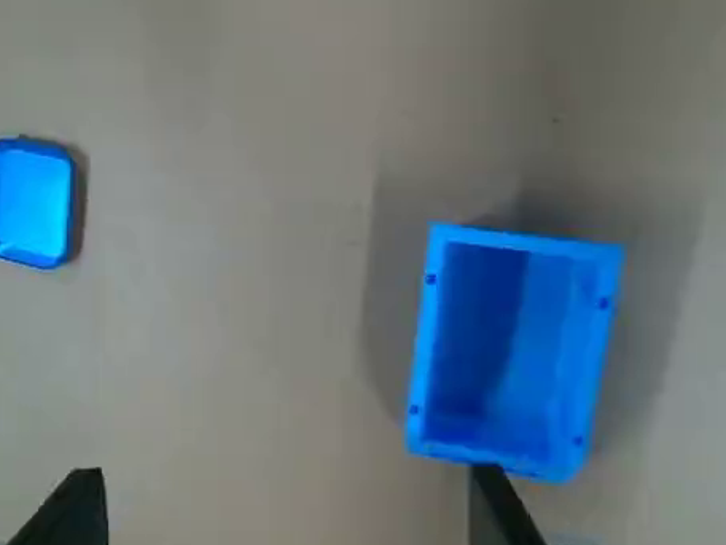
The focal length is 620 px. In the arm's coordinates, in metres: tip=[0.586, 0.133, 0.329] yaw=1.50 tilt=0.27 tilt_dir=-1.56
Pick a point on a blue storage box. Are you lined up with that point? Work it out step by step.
Blue storage box: pixel (518, 306)
Where the gripper would land: (431, 267)
Gap right in the picture ≈ 0.064 m
Gap up in the picture ≈ -0.026 m
Picture right, in the arm's axes = (cos(yaw), sin(yaw)) = (cos(1.50), sin(1.50)) = (0.071, 0.997)
Picture up, in the arm's axes = (-sin(yaw), cos(yaw)) = (-0.997, 0.071)
Move = gap right · picture right + gap up · picture up = 0.064 · (0.071, 0.997) + (-0.026) · (-0.997, 0.071) = (0.030, 0.062) m
Goal = tip + move = (0.586, 0.133) + (0.030, 0.062) = (0.616, 0.195) m
Length of the move = √(0.030² + 0.062²) = 0.069 m
Lined up (within 0.02 m)? 0.069 ≥ 0.02, so no
